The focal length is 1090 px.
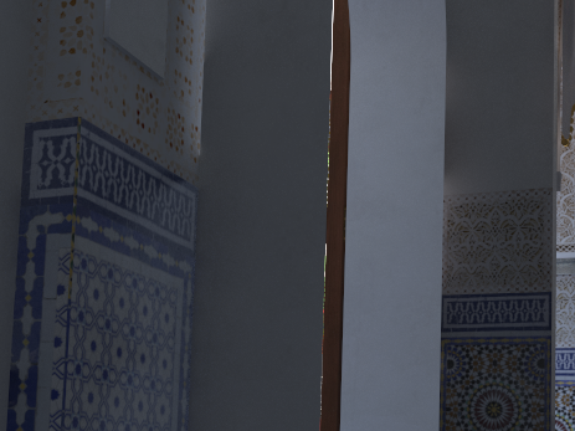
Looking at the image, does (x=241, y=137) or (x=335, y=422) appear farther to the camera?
(x=335, y=422)

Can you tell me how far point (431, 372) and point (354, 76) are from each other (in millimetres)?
586

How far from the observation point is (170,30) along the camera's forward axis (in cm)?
142

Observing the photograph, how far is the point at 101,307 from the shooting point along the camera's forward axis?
3.95ft

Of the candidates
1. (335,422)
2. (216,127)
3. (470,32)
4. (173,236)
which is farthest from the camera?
(470,32)

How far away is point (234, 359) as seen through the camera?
1.39 metres

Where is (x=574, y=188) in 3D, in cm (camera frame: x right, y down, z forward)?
(95, -8, 384)

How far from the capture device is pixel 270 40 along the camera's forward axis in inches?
58.4

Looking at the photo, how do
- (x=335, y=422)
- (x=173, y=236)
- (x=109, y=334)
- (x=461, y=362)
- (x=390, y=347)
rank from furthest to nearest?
(x=461, y=362)
(x=335, y=422)
(x=390, y=347)
(x=173, y=236)
(x=109, y=334)

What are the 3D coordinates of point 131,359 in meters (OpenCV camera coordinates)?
(-0.18, 0.17, 1.26)

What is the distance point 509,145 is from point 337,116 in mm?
632

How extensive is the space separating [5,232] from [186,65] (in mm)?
404

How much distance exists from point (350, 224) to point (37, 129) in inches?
37.9

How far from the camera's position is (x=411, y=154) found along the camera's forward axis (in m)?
2.07

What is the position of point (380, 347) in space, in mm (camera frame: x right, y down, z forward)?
(169, 241, 2001)

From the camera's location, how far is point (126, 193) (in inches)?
50.3

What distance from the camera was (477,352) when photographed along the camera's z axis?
9.05ft

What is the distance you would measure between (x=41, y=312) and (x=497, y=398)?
178cm

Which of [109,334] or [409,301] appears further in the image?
[409,301]

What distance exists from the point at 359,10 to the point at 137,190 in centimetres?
97

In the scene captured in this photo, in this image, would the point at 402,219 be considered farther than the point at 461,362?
No

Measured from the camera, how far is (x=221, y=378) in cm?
139

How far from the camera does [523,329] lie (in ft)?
8.97
